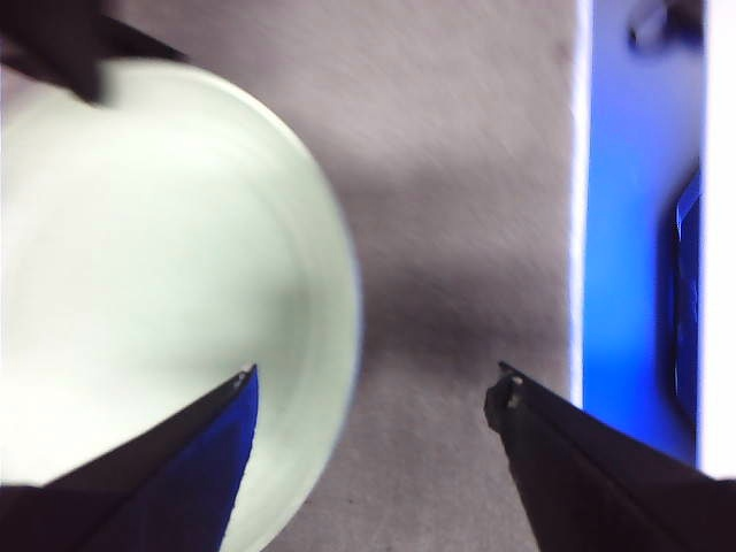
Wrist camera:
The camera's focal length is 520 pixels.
How far apart, point to point, are the point at (431, 340) and the point at (404, 485), in cm?
Answer: 7 cm.
Any plate in view?
Answer: Yes.
